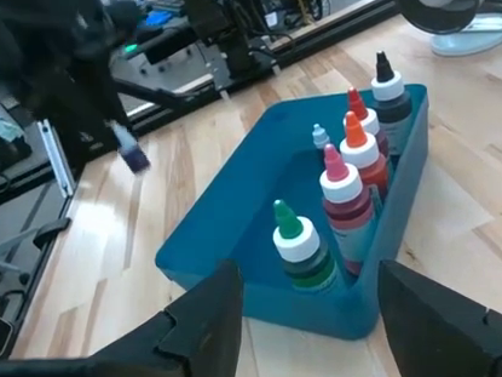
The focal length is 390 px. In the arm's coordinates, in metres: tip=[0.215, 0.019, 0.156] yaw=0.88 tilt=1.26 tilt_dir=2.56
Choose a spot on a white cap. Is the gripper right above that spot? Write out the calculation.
White cap: pixel (298, 247)
Where the gripper would land: below the picture
Offset right in the picture ≈ -0.027 m
Offset up in the picture ≈ 0.100 m
Picture right, in the arm's axes = (cos(yaw), sin(yaw)) = (cos(0.88), sin(0.88)) = (0.637, 0.771)
Picture up, in the arm's axes = (-sin(yaw), cos(yaw)) = (-0.771, 0.637)
Move = offset right × picture right + offset up × picture up = -0.027 × (0.637, 0.771) + 0.100 × (-0.771, 0.637) = (-0.094, 0.043) m
Target = tip + move = (0.215, 0.019) + (-0.094, 0.043) = (0.121, 0.062) m
Distance to move = √((-0.094)² + 0.043²) = 0.103 m
Lined up (within 0.02 m)? 0.103 ≥ 0.02, so no
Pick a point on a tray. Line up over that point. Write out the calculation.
Tray: pixel (273, 167)
Where the gripper would land: below the picture
Offset right in the picture ≈ -0.071 m
Offset up in the picture ≈ 0.323 m
Picture right, in the arm's axes = (cos(yaw), sin(yaw)) = (cos(0.88), sin(0.88)) = (0.637, 0.771)
Picture up, in the arm's axes = (-sin(yaw), cos(yaw)) = (-0.771, 0.637)
Move = offset right × picture right + offset up × picture up = -0.071 × (0.637, 0.771) + 0.323 × (-0.771, 0.637) = (-0.294, 0.151) m
Target = tip + move = (0.215, 0.019) + (-0.294, 0.151) = (-0.079, 0.170) m
Distance to move = √((-0.294)² + 0.151²) = 0.331 m
Lined up already (within 0.02 m)? 0.331 ≥ 0.02, so no
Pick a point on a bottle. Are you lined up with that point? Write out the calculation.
Bottle: pixel (348, 206)
Where the gripper would land: below the picture
Offset right in the picture ≈ 0.009 m
Offset up in the picture ≈ 0.140 m
Picture right, in the arm's axes = (cos(yaw), sin(yaw)) = (cos(0.88), sin(0.88)) = (0.637, 0.771)
Picture up, in the arm's axes = (-sin(yaw), cos(yaw)) = (-0.771, 0.637)
Move = offset right × picture right + offset up × picture up = 0.009 × (0.637, 0.771) + 0.140 × (-0.771, 0.637) = (-0.102, 0.096) m
Target = tip + move = (0.215, 0.019) + (-0.102, 0.096) = (0.113, 0.115) m
Distance to move = √((-0.102)² + 0.096²) = 0.140 m
Lined up (within 0.02 m)? 0.140 ≥ 0.02, so no
